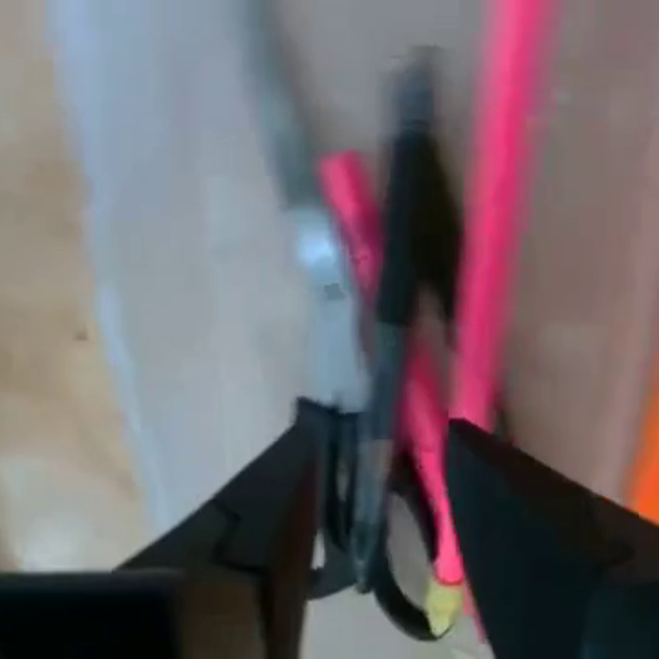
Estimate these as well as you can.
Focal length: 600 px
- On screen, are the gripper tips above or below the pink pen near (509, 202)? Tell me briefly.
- In the 2D image, the gripper tips are below the pink pen near (509, 202).
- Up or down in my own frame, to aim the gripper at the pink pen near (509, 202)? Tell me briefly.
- Move the gripper up.
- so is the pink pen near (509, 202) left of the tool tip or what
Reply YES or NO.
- NO.
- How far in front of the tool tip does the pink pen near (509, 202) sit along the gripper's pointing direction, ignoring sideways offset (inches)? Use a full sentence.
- Measured along the approach axis, the fingertips are short of the pink pen near (509, 202) by 0.7 in.
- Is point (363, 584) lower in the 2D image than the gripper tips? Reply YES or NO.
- YES.
